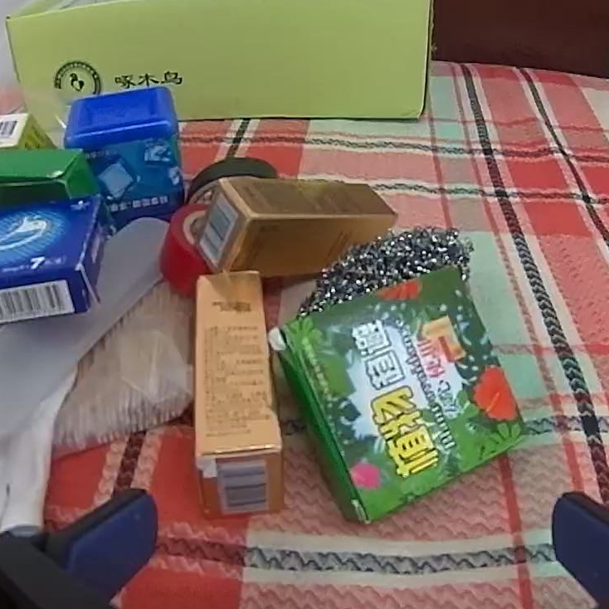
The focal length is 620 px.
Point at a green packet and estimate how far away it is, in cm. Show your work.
Pixel: (398, 382)
Edges: (362, 296), (440, 485)
Size in the image = sqrt((440 - 362)**2 + (485 - 296)**2) = 204 px
True size ~ 5.9 cm
Distance from the camera = focal length * true size / size in the image = 620 * 5.9 / 204 = 17.9 cm
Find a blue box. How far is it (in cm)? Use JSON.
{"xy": [29, 262], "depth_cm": 18.1}
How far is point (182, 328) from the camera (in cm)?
22.8
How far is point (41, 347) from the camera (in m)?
0.192
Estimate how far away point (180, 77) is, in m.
0.355
